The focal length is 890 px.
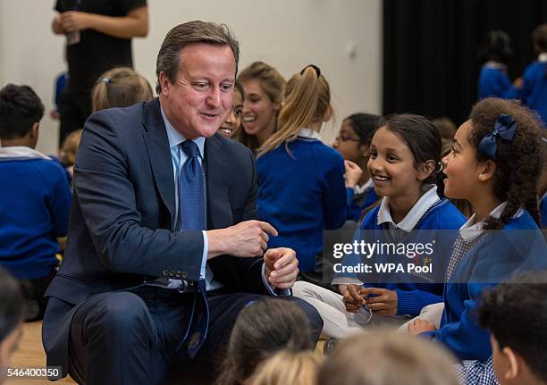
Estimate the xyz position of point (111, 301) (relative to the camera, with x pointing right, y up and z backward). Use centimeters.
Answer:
(-40, -27, -219)

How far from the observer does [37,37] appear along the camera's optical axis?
5930 mm

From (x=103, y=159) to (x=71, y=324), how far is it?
44cm

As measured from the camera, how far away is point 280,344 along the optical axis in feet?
5.86

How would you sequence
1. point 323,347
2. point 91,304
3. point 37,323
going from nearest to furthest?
point 91,304
point 323,347
point 37,323

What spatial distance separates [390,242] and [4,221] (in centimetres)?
178

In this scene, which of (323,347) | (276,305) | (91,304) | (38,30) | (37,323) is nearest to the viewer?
(276,305)

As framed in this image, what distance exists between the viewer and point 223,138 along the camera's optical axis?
2709mm

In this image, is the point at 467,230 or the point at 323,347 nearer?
the point at 467,230

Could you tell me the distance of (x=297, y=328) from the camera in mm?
1811

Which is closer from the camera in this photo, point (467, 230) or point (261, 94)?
point (467, 230)

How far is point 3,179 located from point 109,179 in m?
1.66

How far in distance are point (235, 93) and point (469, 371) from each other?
6.03 feet

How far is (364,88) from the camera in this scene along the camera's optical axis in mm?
8812

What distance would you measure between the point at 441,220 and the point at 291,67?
487 centimetres

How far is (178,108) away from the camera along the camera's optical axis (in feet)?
8.25

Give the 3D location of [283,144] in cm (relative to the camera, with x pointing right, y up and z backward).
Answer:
(4, 21, -382)

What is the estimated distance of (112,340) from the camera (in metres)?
2.15

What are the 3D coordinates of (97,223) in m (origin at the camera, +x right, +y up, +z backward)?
(-0.46, -0.08, -2.31)

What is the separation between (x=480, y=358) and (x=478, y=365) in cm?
4

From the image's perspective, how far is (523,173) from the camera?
2557mm

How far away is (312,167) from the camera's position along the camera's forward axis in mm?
3756

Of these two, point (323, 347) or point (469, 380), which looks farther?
point (323, 347)
